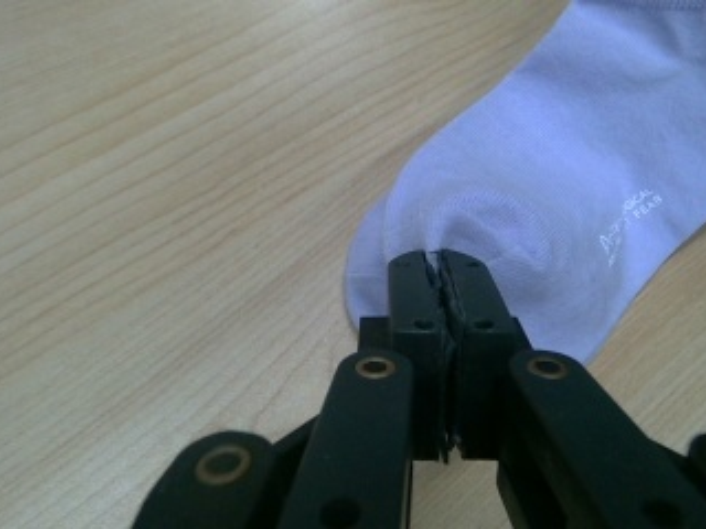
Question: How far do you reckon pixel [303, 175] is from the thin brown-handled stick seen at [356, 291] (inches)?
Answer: Not in this picture

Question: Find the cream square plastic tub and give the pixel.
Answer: Can't see any cream square plastic tub

Question: Tell me the distance from the viewpoint to pixel [232, 281]. Answer in inches.
Answer: 6.1in

